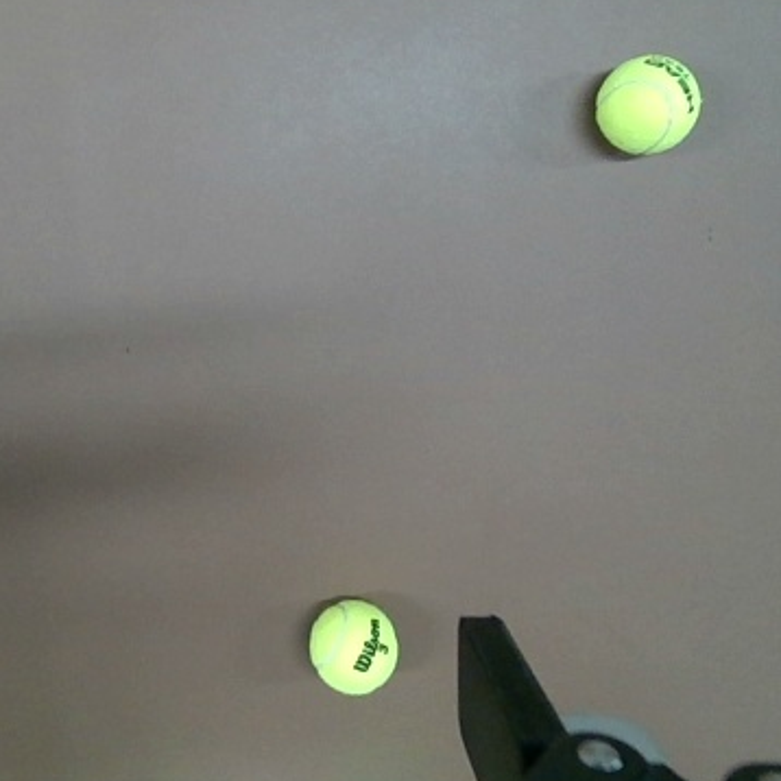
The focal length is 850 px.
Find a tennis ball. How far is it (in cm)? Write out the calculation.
Location: (350, 644)
Edge pixels: (319, 611), (387, 679)
Apparent size = sqrt((387 - 319)^2 + (679 - 611)^2) = 96 px
Physical size: about 7.0 cm
Distance from the camera = focal length * physical size / apparent size = 850 * 7.0 / 96 = 62.0 cm
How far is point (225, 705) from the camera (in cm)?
69.9
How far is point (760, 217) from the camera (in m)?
0.628
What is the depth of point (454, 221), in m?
0.633
